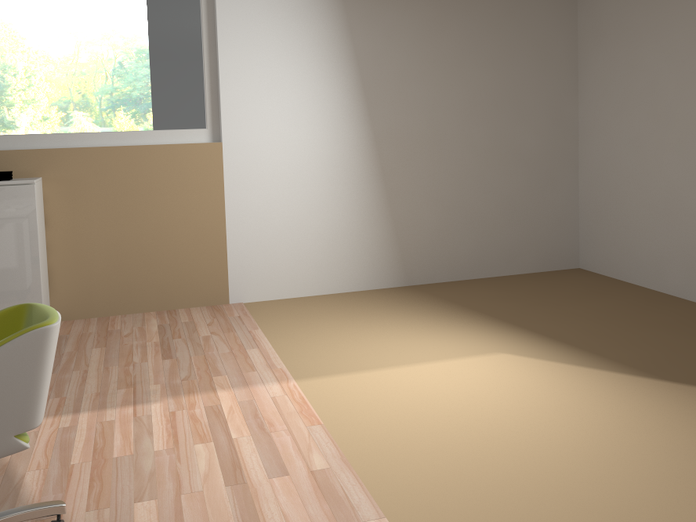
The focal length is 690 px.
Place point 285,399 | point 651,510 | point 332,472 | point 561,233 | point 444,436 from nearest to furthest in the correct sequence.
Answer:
point 651,510
point 332,472
point 444,436
point 285,399
point 561,233

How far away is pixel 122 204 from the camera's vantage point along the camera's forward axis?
5.25 m

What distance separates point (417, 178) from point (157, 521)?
3.95m

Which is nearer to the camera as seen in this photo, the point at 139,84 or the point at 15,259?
the point at 15,259

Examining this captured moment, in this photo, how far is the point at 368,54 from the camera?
5.62 metres

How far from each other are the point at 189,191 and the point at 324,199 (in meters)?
1.10

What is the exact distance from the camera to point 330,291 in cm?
588

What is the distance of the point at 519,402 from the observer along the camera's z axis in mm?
3531

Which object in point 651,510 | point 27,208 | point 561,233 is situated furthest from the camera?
point 561,233

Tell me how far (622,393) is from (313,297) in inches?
109

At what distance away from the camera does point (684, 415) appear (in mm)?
3324

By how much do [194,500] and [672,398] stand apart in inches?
92.0

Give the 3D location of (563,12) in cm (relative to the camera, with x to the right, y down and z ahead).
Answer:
(197, -226, 609)

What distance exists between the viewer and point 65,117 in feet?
16.8

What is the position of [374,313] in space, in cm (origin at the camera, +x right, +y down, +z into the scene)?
(20, 39, 523)

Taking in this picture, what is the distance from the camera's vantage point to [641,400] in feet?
11.5

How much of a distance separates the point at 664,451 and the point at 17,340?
2.53 m

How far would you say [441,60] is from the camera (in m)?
5.82

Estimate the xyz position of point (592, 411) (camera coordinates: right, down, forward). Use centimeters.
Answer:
(116, 71, 340)

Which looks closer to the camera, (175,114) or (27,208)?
(27,208)

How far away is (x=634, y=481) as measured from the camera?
9.06ft

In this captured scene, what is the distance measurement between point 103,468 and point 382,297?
3.07 metres
